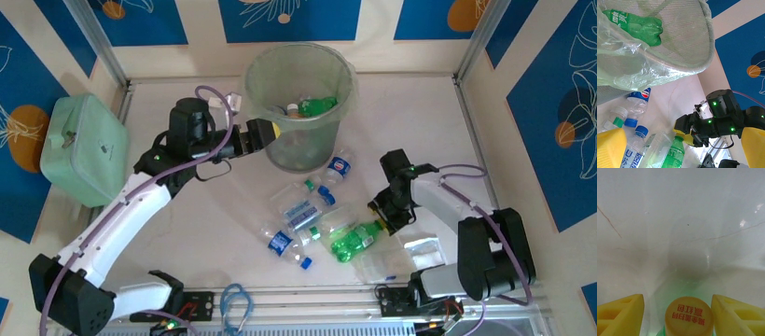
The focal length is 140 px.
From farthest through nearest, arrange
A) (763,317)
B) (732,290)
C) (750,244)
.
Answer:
(732,290), (750,244), (763,317)

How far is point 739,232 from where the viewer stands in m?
0.08

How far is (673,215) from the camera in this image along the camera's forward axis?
0.08 metres

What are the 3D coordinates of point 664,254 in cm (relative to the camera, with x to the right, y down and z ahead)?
(-1.2, 0.2, 9.6)

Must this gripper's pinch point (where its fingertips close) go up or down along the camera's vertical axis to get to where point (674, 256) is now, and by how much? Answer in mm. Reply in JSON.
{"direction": "up", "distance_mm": 31}

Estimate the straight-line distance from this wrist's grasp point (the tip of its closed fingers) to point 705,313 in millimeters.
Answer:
20

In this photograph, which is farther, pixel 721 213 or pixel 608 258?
pixel 608 258

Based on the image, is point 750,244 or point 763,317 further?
point 750,244

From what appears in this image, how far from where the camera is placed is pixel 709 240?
8.7cm

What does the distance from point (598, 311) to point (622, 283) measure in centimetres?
5.2

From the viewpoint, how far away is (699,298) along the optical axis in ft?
0.38

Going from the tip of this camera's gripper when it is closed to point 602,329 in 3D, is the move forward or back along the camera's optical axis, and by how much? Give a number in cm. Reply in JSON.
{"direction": "back", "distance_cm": 3.6}

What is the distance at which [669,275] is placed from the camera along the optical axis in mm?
107

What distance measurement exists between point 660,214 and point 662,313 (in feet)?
0.32

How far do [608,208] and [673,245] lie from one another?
46 mm

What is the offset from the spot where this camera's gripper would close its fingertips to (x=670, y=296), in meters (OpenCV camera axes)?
(-0.007, 0.005, 0.026)

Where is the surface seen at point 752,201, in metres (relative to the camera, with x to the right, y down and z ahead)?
(0.038, -0.026, 0.073)

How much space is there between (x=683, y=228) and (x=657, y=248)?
0.075 ft

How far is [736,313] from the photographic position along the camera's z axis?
0.07m

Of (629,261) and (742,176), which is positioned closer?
(742,176)

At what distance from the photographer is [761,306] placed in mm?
114

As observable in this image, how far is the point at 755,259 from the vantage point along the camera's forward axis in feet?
0.30

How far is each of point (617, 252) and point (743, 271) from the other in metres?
0.09

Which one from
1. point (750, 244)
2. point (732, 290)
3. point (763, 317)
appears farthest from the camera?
point (732, 290)

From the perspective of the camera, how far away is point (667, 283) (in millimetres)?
111

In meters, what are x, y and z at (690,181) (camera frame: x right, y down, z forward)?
(0.005, -0.036, 0.070)

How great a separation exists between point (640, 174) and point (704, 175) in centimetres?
3.3
